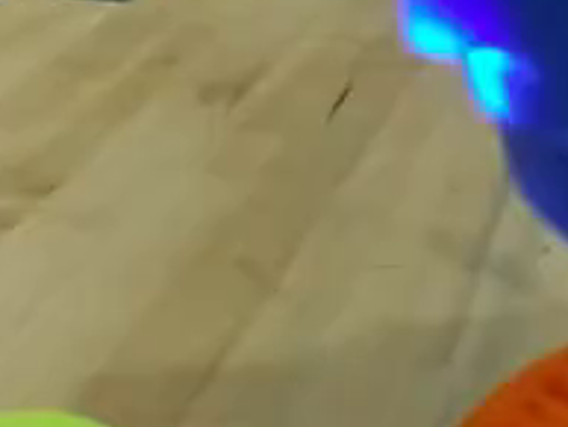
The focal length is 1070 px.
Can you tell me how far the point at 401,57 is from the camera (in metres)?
0.740

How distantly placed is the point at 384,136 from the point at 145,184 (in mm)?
148

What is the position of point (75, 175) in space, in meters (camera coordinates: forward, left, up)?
(0.587, 0.111, 0.019)

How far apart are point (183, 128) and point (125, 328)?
200 millimetres

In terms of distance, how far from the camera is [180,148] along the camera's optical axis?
0.615 m

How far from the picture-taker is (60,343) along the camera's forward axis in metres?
0.458

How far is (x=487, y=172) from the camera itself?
0.600 metres

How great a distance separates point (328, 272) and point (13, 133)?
221 millimetres

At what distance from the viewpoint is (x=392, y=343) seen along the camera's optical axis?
0.462 m

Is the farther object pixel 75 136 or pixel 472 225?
pixel 75 136

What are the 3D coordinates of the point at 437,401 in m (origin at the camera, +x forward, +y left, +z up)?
(0.429, -0.063, -0.077)

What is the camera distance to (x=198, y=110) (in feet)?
2.169

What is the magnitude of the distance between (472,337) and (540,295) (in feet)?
0.164

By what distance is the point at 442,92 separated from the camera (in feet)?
2.277

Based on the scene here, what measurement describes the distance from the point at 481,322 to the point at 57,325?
18.7 centimetres

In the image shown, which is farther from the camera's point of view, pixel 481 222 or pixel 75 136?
pixel 75 136

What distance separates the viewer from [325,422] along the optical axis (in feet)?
1.369

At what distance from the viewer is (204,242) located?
53.1 centimetres

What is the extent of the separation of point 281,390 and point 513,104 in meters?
0.349

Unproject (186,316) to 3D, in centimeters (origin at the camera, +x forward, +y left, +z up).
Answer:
(47.7, 4.2, -4.6)
